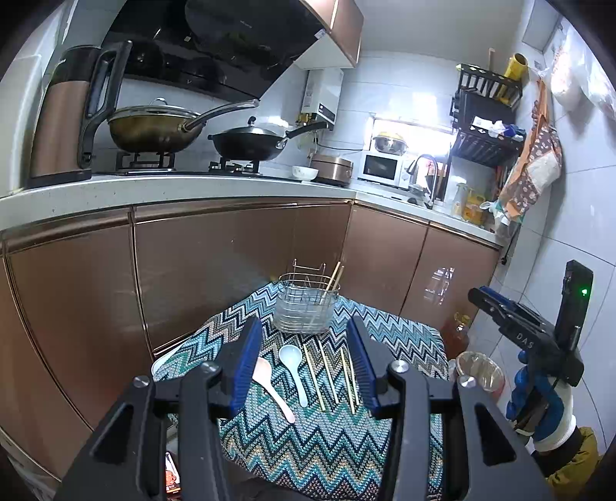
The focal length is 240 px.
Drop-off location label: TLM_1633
How much more distant from the viewpoint is the surface at (220, 265) than the zigzag-cloth bench at (308, 454)? -> 30.1 cm
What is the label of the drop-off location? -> The drop-off location label is TLM_1633.
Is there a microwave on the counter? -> Yes, there is a white microwave on the counter.
Along the viewing direction, how far away is the surface at (461, 261)? -> 106.1 cm
what is the distance from camera to the surface at (437, 306) minus the distance to the surface at (428, 396) -> 111.3 cm
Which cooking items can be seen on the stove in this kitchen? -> Two lidded pans with long handles are on the stove.
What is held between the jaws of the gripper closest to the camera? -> Nothing, the jaws are open.
How far is the surface at (473, 116) from where the picture was taken? -> 89.3 cm
